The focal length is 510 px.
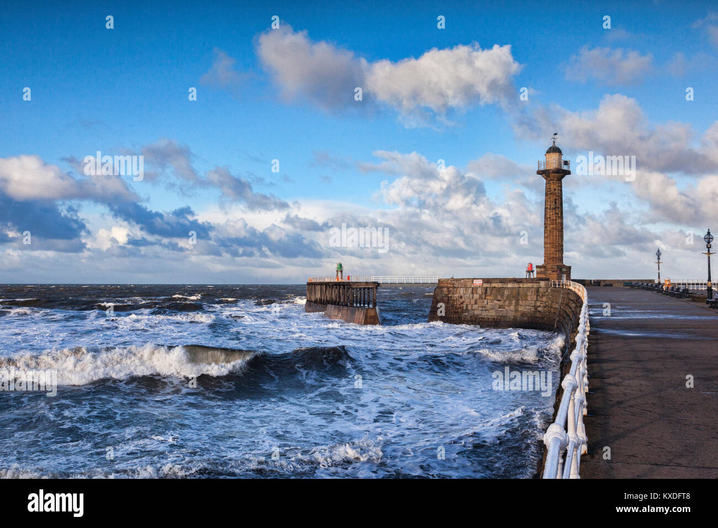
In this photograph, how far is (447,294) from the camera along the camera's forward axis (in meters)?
35.9

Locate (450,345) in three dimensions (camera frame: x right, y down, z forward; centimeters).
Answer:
(409, 365, 2262)

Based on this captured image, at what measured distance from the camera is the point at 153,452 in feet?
28.0

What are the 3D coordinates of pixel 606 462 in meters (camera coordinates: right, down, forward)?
(2.05, 1.64, 4.18)

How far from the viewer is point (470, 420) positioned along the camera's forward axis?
32.9 feet

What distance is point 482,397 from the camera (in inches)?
475

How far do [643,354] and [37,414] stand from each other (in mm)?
12636

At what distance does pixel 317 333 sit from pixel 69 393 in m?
16.1

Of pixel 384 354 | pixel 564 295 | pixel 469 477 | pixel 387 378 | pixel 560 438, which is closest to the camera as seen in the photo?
pixel 560 438

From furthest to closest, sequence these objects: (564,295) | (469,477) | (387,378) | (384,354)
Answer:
(564,295)
(384,354)
(387,378)
(469,477)

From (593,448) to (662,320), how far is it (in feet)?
42.5

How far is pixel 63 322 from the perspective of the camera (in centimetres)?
3388

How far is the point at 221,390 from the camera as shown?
14.4 meters

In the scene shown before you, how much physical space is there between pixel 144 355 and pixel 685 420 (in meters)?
16.9

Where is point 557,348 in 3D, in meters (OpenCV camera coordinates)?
(7.85, 3.34, 20.05)

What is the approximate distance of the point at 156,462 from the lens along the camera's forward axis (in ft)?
26.3

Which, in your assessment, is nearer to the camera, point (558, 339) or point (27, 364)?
point (27, 364)

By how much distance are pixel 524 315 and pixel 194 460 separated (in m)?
27.0

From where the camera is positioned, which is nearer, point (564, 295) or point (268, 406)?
point (268, 406)

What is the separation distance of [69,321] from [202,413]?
28026mm

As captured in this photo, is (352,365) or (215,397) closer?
(215,397)

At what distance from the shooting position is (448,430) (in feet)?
30.9
